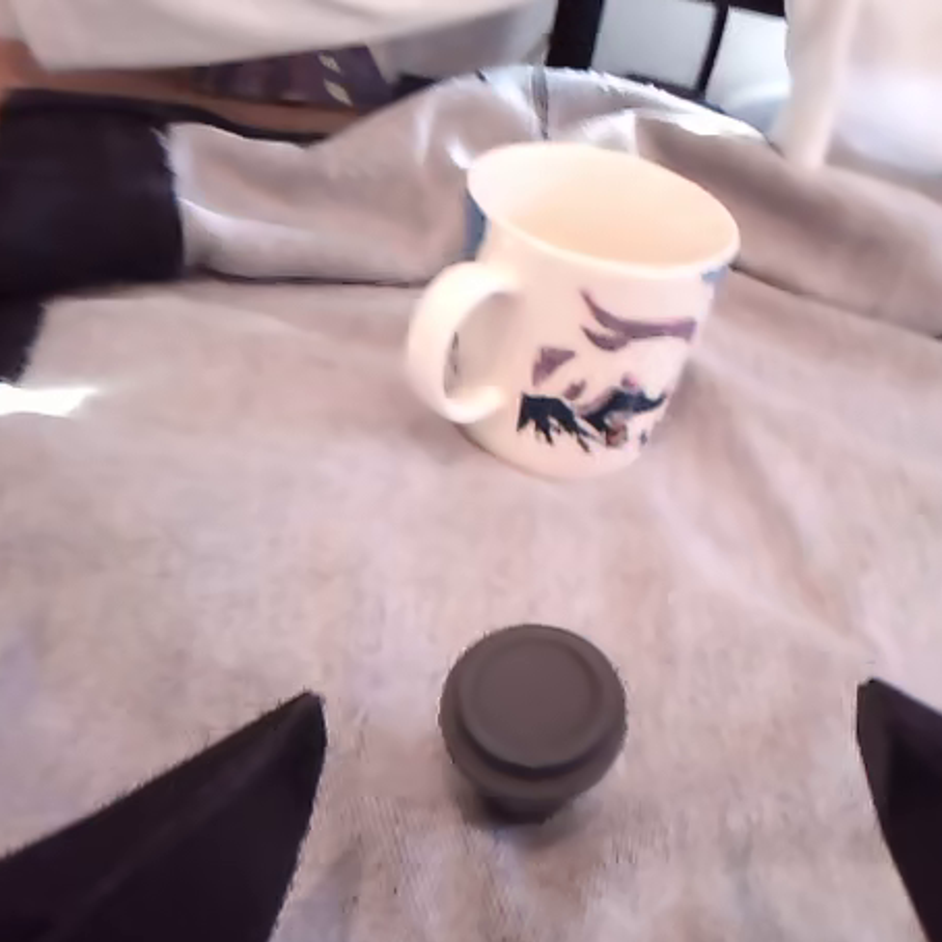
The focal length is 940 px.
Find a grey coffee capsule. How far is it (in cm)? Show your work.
Position in the image: (534, 721)
Edges: (457, 769), (609, 661)
Span in pixels = √((609 − 457)² + (769 − 661)²) = 186 px
Real span ≈ 3.7 cm
Depth = focal length × real span ÷ span in pixels = 940 × 3.7 ÷ 186 = 18.7 cm
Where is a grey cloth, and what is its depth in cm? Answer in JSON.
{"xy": [876, 540], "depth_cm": 30.0}
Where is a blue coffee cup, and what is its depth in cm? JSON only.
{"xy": [582, 308], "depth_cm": 25.5}
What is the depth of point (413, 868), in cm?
18.5
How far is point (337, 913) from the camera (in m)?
0.176
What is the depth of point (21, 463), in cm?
24.8
